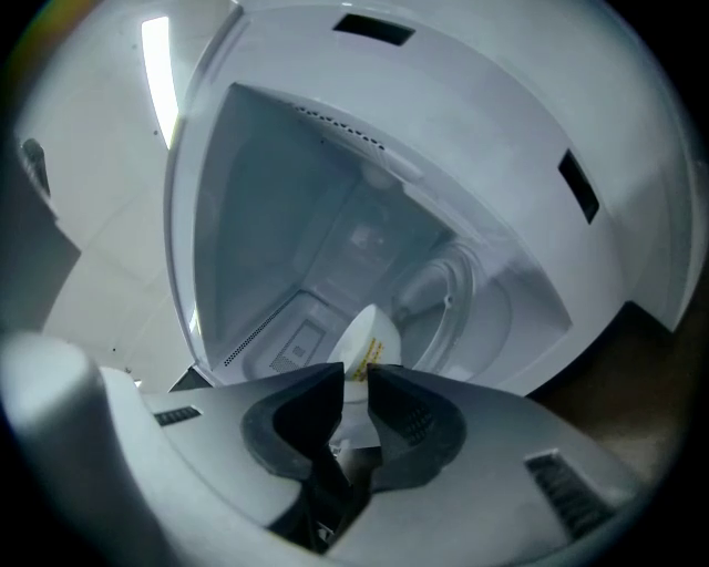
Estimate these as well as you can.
Query: how far away is the microwave seen at <466, 145> from the camera in this shot
Tell me briefly.
Result: That's 3.1 centimetres.
Query: How far is the point at <429, 326> from where the picture was taken? Tell me briefly.
Result: It's 14.5 centimetres away.
Query: Between the microwave seen at <466, 145> and the point at <380, 285>, what's the distance? Tell me briefly.
Result: About 32.2 centimetres, straight-line.
